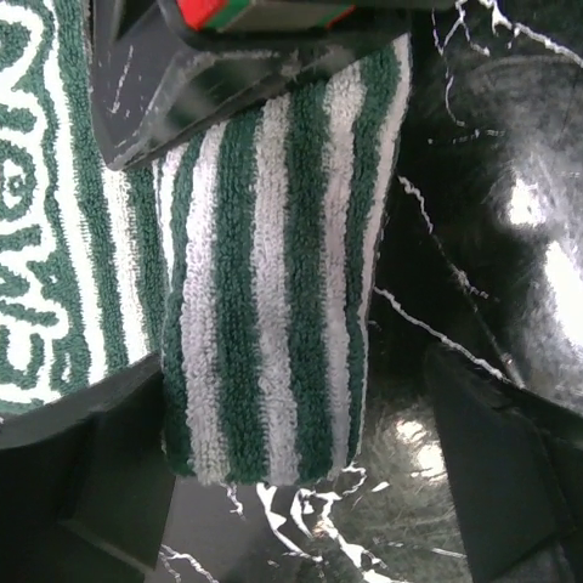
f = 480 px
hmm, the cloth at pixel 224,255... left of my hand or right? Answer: Left
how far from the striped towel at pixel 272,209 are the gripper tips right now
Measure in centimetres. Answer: 5.8 cm
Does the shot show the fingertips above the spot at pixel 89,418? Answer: Yes
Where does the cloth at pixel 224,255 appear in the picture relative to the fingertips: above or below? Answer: Above
